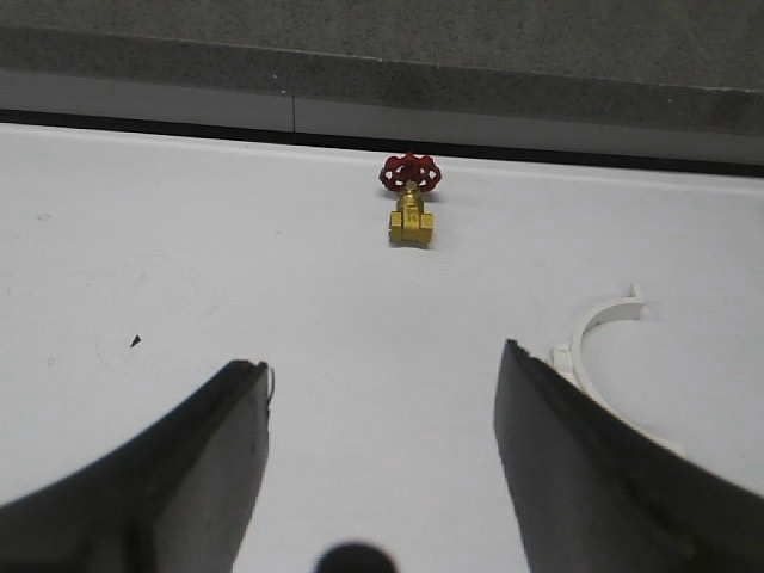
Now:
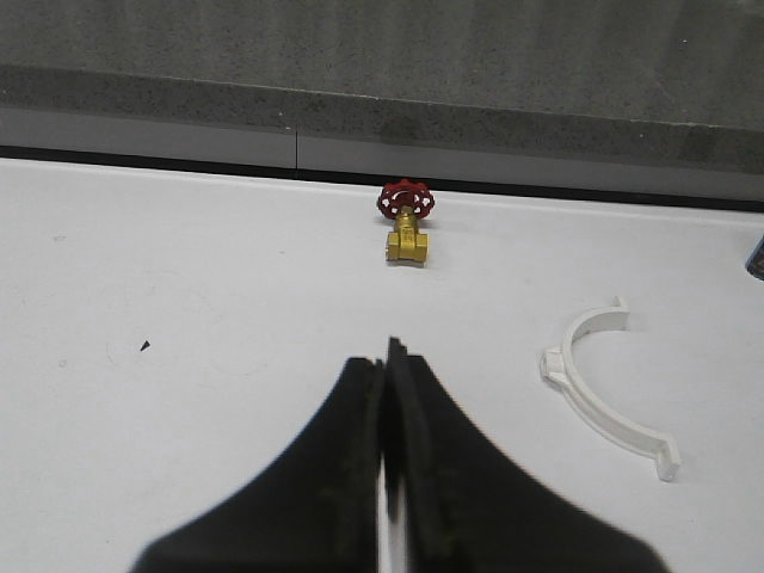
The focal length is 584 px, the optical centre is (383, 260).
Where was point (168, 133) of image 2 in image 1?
[155, 95]
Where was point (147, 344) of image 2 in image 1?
[138, 339]
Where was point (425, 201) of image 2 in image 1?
[431, 174]
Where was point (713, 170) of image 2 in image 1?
[745, 135]
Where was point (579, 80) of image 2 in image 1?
[605, 33]
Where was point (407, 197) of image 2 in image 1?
[412, 171]
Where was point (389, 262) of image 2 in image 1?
[392, 243]
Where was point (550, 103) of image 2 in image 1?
[572, 63]
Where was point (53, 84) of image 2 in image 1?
[27, 44]
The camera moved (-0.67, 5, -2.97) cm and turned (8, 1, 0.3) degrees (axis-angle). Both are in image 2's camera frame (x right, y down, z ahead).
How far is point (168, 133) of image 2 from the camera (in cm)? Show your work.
In image 1: (155, 95)
Lens distortion: small
With the camera's turn undone = (155, 95) rotated by (-8, -1, -0.3) degrees = (149, 181)
Parallax in y = 181 - 133 = 48 px
Pixels from centre = 181 - 260 = -79 px
Depth = (focal length · move down - pixels from centre · move ahead) / parallax = (584 · 5 - (-79) · (-2.97)) / 48 = (2920 - 234.63) / 48 = 2685.37 / 48 = 55.9 cm
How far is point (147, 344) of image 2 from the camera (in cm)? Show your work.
In image 1: (138, 339)
Lens distortion: small
With the camera's turn undone = (138, 339) rotated by (-8, -1, -0.3) degrees = (119, 427)
Parallax in y = 427 - 344 = 83 px
Pixels from centre = 427 - 260 = 167 px
Depth = (focal length · move down - pixels from centre · move ahead) / parallax = (584 · 5 - 167 · (-2.97)) / 83 = (2920 - (-495.99)) / 83 = 3415.99 / 83 = 41.2 cm
